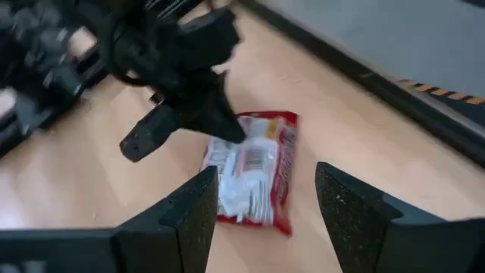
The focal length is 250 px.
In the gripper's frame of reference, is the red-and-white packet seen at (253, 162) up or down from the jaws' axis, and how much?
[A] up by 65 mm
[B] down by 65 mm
[B] down by 65 mm
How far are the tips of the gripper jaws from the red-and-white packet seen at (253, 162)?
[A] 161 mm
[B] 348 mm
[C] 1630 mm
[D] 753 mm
[A] 161 mm
